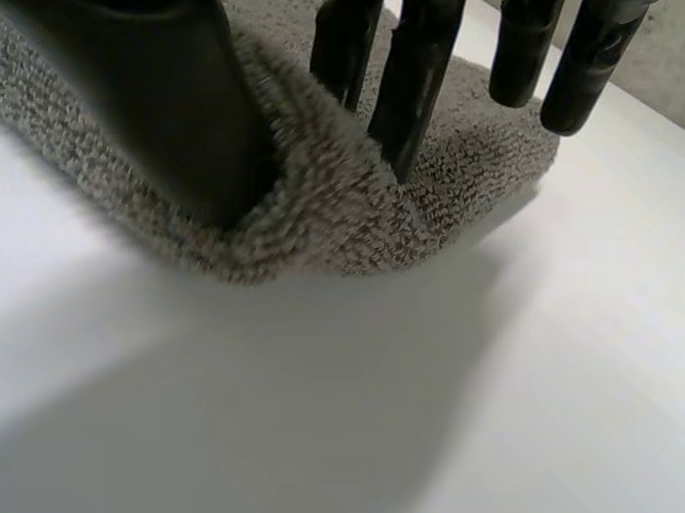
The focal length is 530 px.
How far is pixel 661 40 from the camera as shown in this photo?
57.3cm

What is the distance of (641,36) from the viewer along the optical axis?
0.582 metres

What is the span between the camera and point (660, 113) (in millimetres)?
595

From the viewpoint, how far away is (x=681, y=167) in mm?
455
